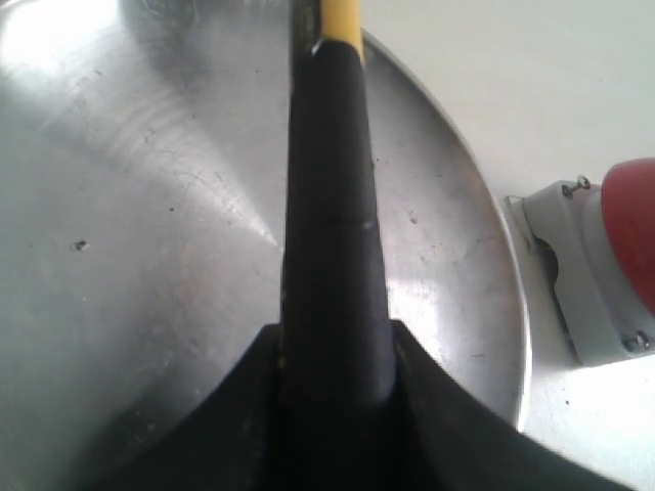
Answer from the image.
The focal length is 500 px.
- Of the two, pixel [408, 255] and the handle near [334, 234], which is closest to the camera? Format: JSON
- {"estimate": "handle near [334, 234]"}
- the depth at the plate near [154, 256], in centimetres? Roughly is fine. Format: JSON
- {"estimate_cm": 14}
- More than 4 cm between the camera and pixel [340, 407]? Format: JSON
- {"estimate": true}
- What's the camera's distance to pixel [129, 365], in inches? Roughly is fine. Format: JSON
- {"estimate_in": 5}
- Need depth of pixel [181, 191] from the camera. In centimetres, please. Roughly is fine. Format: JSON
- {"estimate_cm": 15}
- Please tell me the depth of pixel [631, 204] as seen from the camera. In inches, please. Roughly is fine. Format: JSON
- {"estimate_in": 9}
